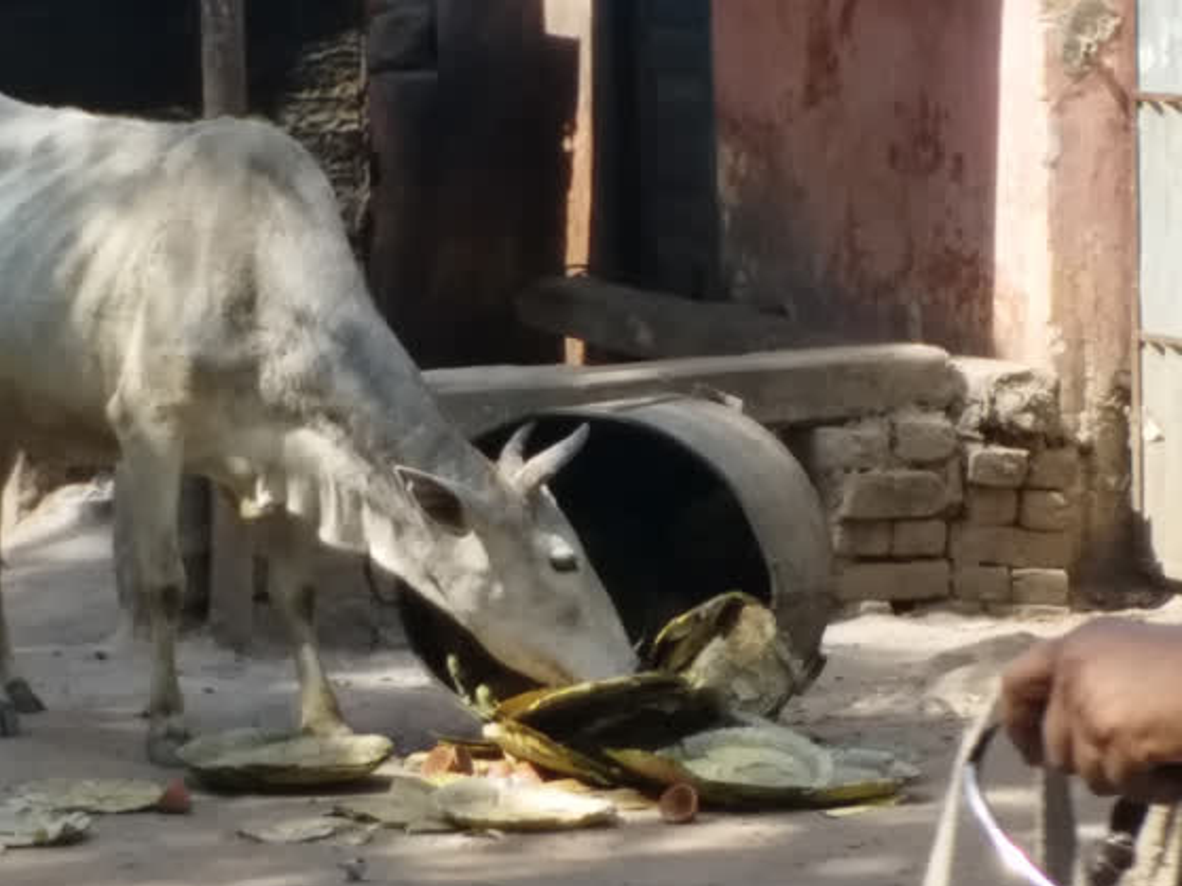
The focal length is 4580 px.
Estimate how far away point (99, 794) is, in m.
9.975
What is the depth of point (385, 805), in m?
9.738
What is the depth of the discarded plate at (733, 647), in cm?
1058.0
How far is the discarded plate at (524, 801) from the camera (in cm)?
960.2
